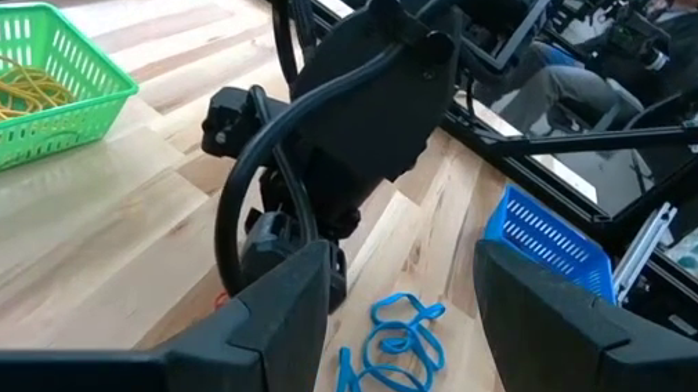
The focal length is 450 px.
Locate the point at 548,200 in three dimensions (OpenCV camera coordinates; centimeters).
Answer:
(30.7, 0.7, 67.8)

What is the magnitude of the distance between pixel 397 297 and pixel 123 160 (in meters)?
0.260

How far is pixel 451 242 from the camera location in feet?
1.652

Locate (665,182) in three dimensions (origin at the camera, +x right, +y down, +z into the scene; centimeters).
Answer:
(44.0, -1.8, 60.0)

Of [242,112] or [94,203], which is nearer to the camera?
[242,112]

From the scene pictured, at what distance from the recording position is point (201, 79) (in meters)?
0.487

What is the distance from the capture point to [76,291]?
29.0 centimetres

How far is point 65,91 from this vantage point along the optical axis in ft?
1.221

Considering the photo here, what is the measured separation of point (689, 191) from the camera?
586 mm

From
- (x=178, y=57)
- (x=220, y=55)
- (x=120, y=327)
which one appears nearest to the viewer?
(x=120, y=327)

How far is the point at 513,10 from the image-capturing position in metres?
0.216

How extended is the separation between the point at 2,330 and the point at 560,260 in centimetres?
54.6

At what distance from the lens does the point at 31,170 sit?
1.077 feet

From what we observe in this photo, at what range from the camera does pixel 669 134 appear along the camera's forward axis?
56.1 centimetres

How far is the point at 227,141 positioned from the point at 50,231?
0.153 meters

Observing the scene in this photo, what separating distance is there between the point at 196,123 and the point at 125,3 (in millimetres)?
198

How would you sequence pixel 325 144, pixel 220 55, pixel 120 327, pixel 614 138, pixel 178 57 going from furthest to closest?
pixel 614 138
pixel 220 55
pixel 178 57
pixel 120 327
pixel 325 144

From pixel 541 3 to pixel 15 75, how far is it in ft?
1.278

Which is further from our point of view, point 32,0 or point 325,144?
point 32,0

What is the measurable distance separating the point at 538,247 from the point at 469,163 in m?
0.159

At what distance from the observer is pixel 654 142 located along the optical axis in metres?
0.571

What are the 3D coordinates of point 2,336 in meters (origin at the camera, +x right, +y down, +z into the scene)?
(-0.193, 0.078, 0.257)

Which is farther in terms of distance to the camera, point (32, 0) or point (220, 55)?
point (220, 55)
